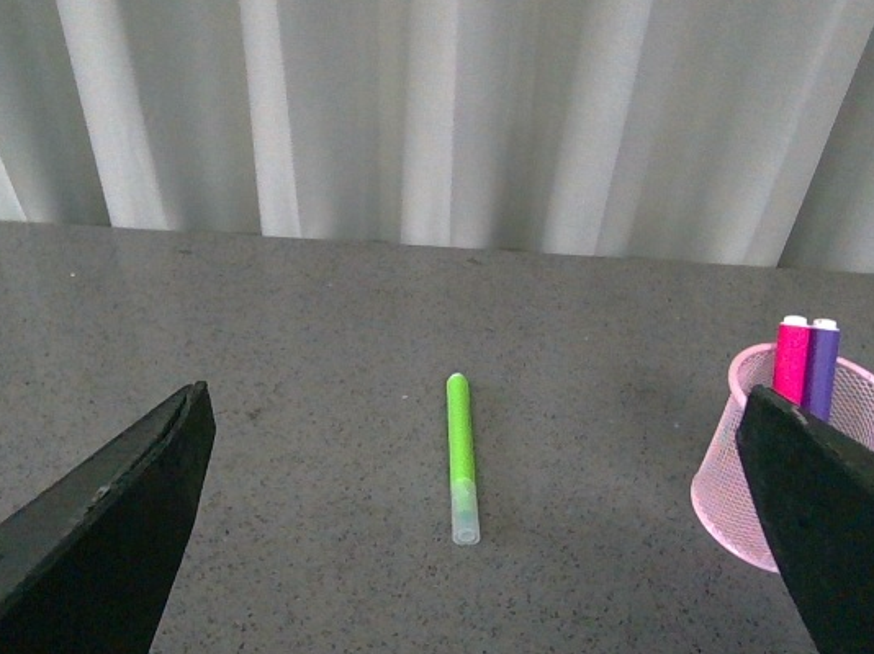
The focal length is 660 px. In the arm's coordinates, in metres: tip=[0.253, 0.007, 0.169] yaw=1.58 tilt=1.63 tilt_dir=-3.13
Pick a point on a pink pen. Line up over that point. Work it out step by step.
Pink pen: pixel (794, 334)
Spot straight below the gripper: below the image
Offset right in the image ≈ 0.173 m
Offset up in the image ≈ 0.177 m
Image right, in the arm's axes = (cos(yaw), sin(yaw)) = (cos(1.58), sin(1.58)) = (-0.009, 1.000)
Image up, in the arm's axes = (-sin(yaw), cos(yaw)) = (-1.000, -0.009)
Move = offset right · image right + offset up · image up = 0.173 · (-0.009, 1.000) + 0.177 · (-1.000, -0.009) = (-0.179, 0.171) m
New position = tip + move = (0.253, 0.007) + (-0.179, 0.171) = (0.074, 0.178) m
Length of the move = √((-0.179)² + 0.171²) = 0.248 m
Lined up to begin with (within 0.02 m)? 0.248 ≥ 0.02, so no
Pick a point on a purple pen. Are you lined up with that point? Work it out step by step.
Purple pen: pixel (824, 347)
Spot straight below the gripper: below the image
Offset right in the image ≈ 0.184 m
Offset up in the image ≈ 0.171 m
Image right, in the arm's axes = (cos(yaw), sin(yaw)) = (cos(1.58), sin(1.58)) = (-0.009, 1.000)
Image up, in the arm's axes = (-sin(yaw), cos(yaw)) = (-1.000, -0.009)
Move = offset right · image right + offset up · image up = 0.184 · (-0.009, 1.000) + 0.171 · (-1.000, -0.009) = (-0.173, 0.182) m
New position = tip + move = (0.253, 0.007) + (-0.173, 0.182) = (0.080, 0.189) m
Length of the move = √((-0.173)² + 0.182²) = 0.251 m
Lined up (within 0.02 m)? 0.251 ≥ 0.02, so no
